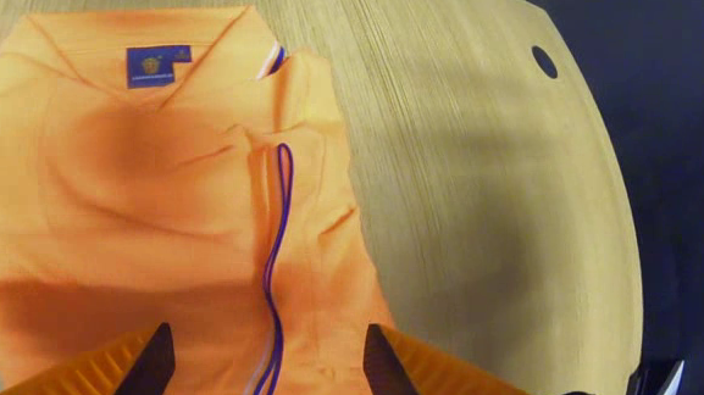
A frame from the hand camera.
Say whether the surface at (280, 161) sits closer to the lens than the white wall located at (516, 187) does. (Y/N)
I can't spot any white wall.

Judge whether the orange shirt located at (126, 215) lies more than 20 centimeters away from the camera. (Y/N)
N

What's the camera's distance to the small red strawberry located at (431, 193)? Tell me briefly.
No small red strawberry in view, so I can't say.

